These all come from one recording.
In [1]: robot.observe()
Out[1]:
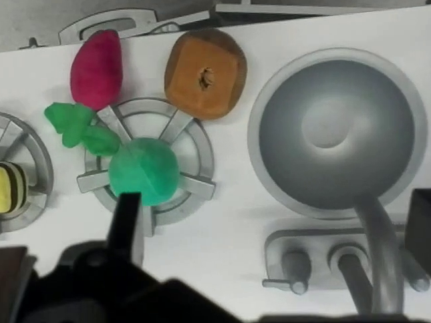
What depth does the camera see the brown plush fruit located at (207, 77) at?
42.7 cm.

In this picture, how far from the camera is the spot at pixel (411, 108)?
45.9 cm.

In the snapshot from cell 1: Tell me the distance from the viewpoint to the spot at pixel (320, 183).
49.5 cm.

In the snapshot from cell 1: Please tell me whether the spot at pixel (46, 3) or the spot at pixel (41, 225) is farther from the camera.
The spot at pixel (46, 3).

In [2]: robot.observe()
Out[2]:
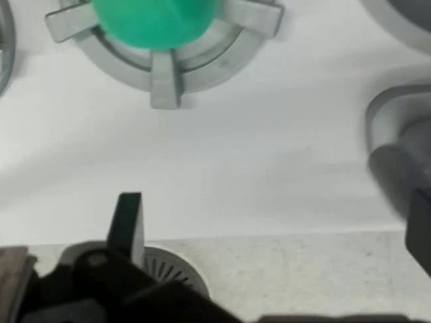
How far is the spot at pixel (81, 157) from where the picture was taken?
34.9 cm.

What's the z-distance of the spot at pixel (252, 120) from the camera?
31.8 cm.

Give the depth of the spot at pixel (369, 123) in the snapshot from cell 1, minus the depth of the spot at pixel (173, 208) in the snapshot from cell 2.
12.5 cm.

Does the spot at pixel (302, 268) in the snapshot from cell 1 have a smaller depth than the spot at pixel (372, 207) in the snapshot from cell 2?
No.

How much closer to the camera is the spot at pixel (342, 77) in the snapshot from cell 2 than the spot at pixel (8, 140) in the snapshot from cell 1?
18.9 cm.

